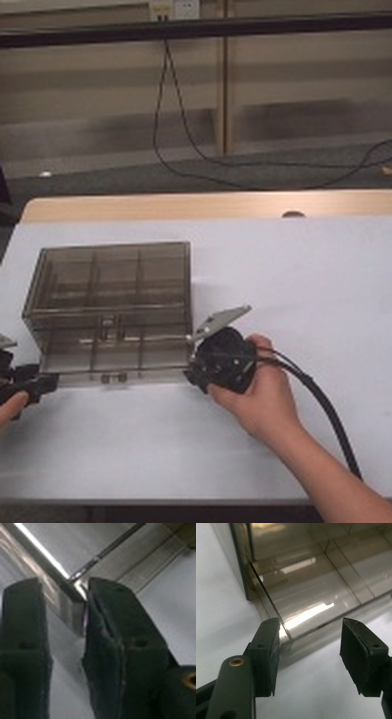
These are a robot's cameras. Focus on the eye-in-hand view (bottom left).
closest between the spot at pixel (x=185, y=563) and the spot at pixel (x=8, y=716)	spot at pixel (x=8, y=716)
camera depth of the spot at pixel (x=138, y=547) (m)	0.128
the spot at pixel (x=171, y=536) compared to the spot at pixel (x=82, y=696), nearer	spot at pixel (x=82, y=696)
lens-to-spot at pixel (x=193, y=558) distance (m)	0.138
